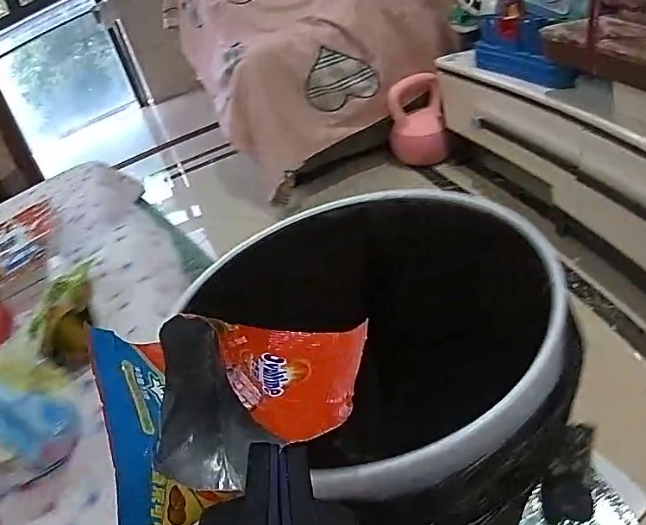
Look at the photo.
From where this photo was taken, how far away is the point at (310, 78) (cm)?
139.1
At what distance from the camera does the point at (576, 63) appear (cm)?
82.8
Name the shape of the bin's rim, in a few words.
Round, like a ring
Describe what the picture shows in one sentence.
A gripper holds a colourful snack packet at the edge of a black-lined bin in a living room, with a pink cloth-covered piece of furniture, a pink kettlebell-shaped object and a low white cabinet in the background.
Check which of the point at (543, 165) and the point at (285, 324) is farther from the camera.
point at (543, 165)
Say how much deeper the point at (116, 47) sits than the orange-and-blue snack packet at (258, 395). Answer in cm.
318.8
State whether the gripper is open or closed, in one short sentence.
The gripper is closed on a packet.
